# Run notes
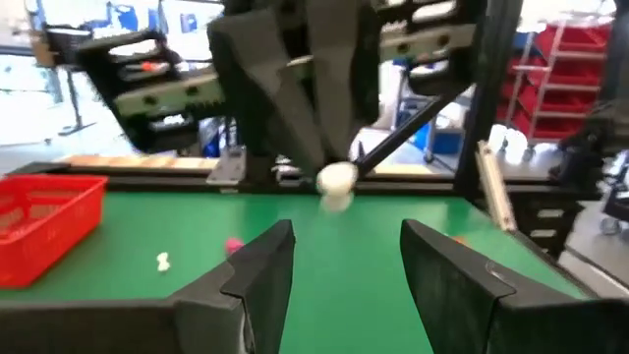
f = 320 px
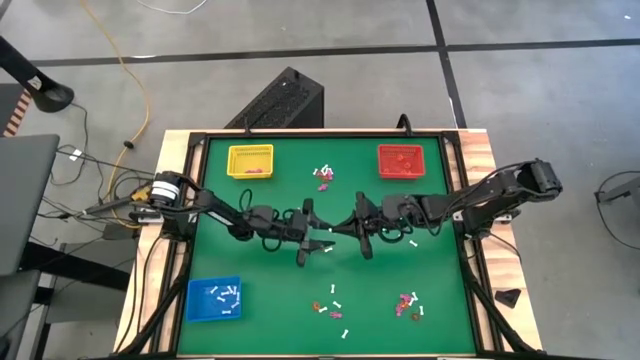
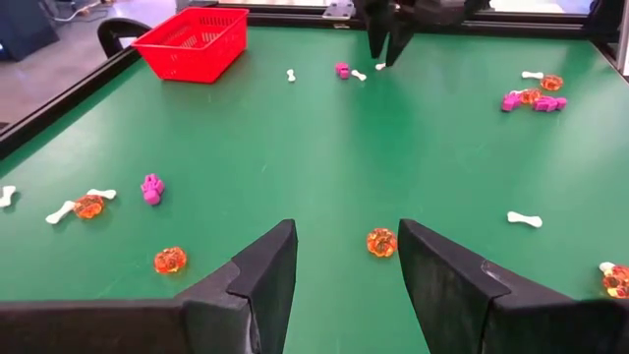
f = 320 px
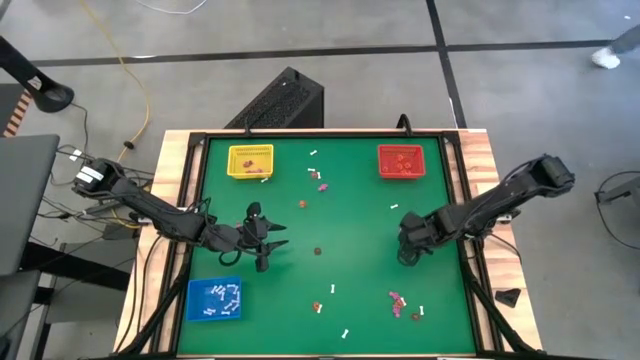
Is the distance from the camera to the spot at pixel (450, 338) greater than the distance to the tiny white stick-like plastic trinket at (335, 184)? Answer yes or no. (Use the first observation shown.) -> no
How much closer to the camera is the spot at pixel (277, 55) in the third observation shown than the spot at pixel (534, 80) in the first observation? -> 3.086m
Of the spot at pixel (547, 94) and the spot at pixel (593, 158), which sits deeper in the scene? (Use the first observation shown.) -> the spot at pixel (547, 94)
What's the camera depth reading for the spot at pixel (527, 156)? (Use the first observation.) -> approximately 3.469m
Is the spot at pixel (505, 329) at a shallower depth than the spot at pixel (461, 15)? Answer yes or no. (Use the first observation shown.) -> yes
